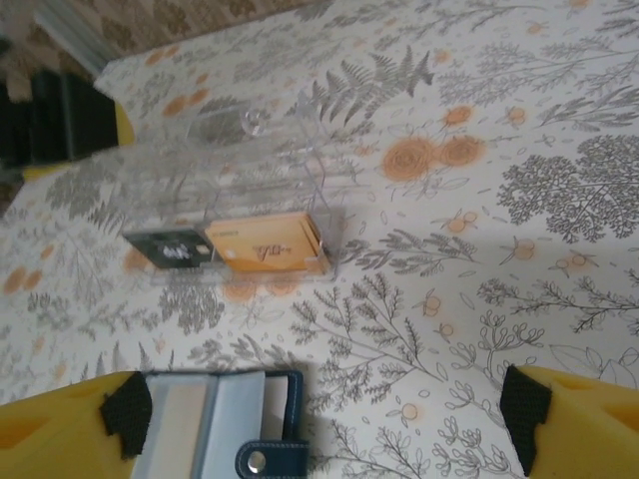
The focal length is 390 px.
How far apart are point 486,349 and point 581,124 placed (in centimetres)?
17.7

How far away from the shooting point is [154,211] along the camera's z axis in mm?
437

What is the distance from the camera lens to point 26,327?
43.2 cm

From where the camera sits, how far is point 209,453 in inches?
10.16

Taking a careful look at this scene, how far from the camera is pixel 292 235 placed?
280 mm

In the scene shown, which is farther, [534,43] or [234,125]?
[234,125]

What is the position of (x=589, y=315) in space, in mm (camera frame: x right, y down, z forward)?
(151, 43, 218)

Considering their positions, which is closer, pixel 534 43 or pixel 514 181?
pixel 514 181

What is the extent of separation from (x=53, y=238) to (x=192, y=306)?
29.0cm

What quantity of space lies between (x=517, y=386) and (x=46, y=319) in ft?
1.59

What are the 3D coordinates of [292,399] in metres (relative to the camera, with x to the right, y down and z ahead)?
(-0.020, 0.103, 0.249)

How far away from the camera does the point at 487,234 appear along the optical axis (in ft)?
0.87

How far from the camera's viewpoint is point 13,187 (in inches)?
26.09

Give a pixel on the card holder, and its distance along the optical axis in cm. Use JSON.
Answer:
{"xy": [215, 423], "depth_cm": 26.7}

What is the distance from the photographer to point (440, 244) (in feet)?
0.91

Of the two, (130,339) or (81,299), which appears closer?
(130,339)

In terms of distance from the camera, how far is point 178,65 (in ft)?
1.96

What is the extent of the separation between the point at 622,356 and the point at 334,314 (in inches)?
6.68
